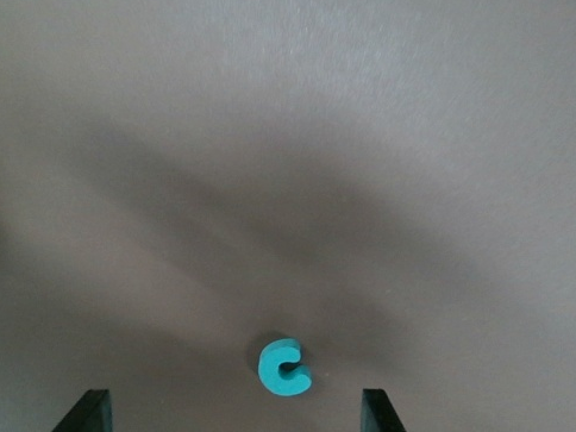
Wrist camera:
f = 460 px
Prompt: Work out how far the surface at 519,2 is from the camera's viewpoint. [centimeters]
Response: 17.5 cm

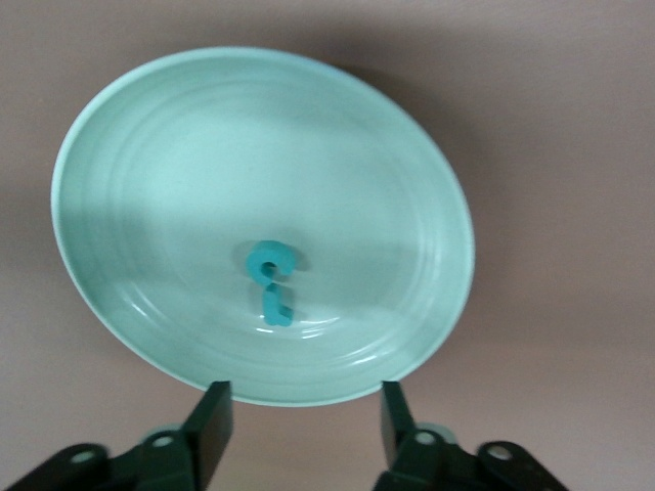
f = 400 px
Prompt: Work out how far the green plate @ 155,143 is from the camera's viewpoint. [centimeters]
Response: 18.1 cm

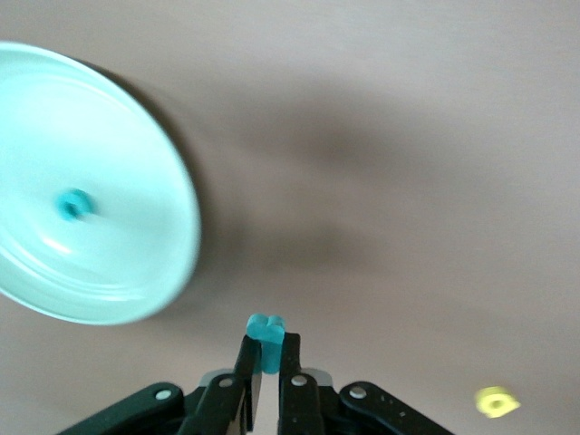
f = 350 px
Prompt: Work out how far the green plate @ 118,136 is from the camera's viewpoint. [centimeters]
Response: 23.1 cm

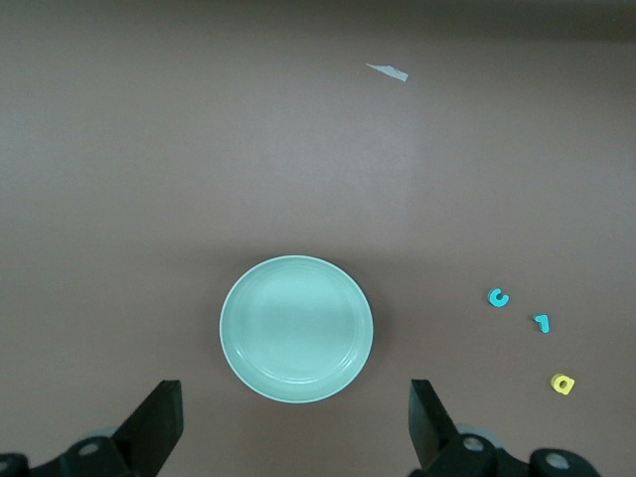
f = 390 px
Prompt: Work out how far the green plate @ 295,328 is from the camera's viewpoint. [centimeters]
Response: 51.8 cm

